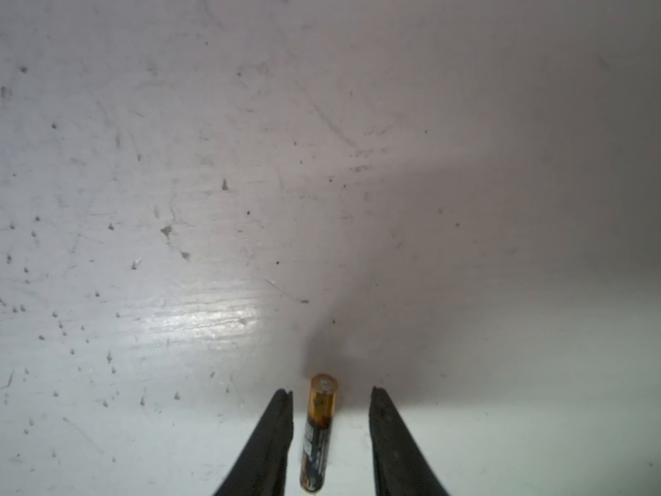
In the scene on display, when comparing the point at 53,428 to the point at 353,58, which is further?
the point at 53,428

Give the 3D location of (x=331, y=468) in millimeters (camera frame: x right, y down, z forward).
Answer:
(0, 87, 119)

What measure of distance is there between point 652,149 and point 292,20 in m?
0.126

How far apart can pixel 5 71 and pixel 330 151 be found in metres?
0.100

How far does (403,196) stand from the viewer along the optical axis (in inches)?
3.74

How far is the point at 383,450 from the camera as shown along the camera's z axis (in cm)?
7.4

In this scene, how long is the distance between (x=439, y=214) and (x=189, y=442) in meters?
0.128

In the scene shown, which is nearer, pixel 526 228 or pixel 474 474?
pixel 526 228

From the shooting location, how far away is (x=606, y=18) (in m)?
0.085

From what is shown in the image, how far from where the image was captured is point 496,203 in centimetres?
9.6

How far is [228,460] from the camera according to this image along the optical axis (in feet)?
0.380

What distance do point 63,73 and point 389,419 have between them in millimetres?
135

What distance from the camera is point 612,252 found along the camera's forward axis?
0.101 metres

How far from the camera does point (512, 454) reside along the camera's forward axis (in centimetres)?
11.9

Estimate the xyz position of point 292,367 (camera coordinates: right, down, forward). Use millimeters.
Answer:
(-15, 43, 108)

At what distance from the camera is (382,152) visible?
0.301 ft

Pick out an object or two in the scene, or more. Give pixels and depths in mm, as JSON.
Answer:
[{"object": "batteries", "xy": [319, 423], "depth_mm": 104}]
